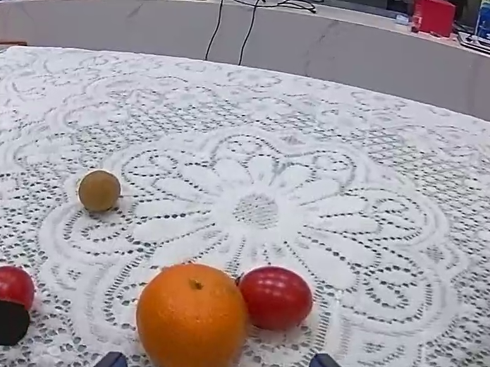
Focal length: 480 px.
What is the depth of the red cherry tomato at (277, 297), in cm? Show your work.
Real span ≈ 3.1 cm
Edge pixels: (266, 266), (289, 328)
Span in pixels = √((289 − 266)² + (328 − 266)²) = 66 px
Distance = focal length × real span / span in pixels = 480 × 3.1 / 66 = 22.5 cm
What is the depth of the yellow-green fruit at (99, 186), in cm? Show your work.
Real span ≈ 2.5 cm
Edge pixels: (91, 210), (106, 171)
Span in pixels = √((106 − 91)² + (210 − 171)²) = 42 px
Distance = focal length × real span / span in pixels = 480 × 2.5 / 42 = 28.6 cm
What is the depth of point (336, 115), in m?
0.430
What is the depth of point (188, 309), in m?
0.182
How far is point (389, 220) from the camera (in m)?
0.298
